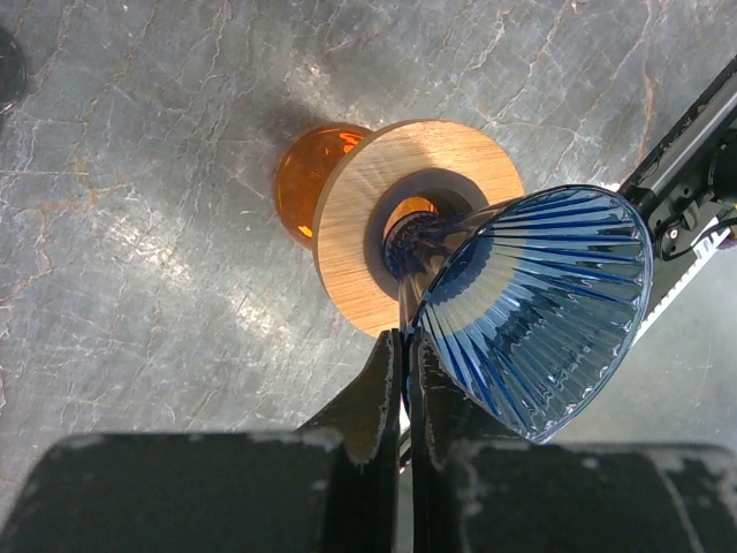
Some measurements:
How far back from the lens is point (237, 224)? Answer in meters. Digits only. 0.328
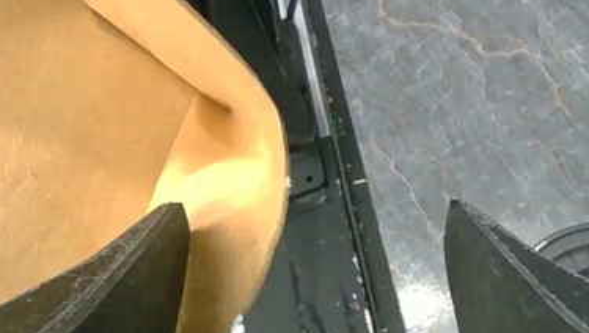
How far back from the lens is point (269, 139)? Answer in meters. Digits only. 0.140
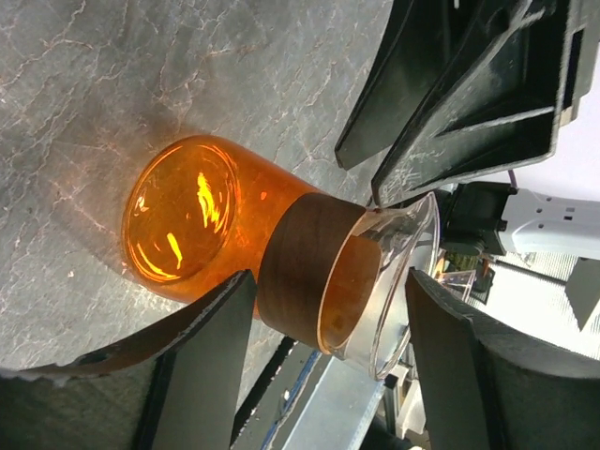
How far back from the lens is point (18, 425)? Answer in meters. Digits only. 0.043
